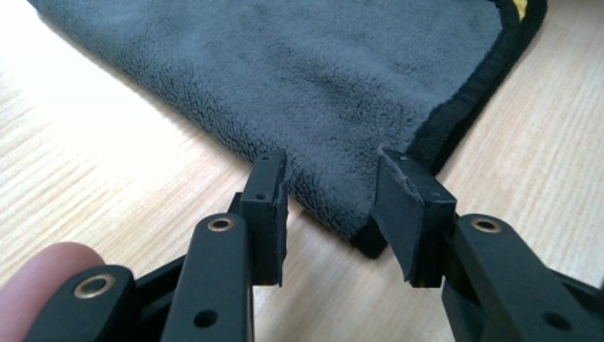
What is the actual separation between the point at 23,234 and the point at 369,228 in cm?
13.6

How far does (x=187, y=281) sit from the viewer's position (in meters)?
0.055

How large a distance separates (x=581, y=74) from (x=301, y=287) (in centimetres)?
18.4

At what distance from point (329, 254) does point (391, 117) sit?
71 millimetres

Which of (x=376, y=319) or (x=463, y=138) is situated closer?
(x=376, y=319)

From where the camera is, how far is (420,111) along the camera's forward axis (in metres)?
0.144

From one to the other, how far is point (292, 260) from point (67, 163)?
116mm

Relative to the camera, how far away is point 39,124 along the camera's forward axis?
157 mm

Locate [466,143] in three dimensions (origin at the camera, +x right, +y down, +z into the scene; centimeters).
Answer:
(7.6, -1.2, 14.0)

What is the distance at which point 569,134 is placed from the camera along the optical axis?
0.142 meters

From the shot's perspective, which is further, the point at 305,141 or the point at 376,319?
the point at 305,141

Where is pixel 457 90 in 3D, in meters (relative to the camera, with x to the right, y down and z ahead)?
(0.079, -0.040, 0.153)

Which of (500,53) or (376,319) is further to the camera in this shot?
(500,53)

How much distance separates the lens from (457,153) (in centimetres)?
13.7

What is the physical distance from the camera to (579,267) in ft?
0.359

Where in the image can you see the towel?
(299, 79)

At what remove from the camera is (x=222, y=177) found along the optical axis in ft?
0.445

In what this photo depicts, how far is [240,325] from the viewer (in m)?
0.047
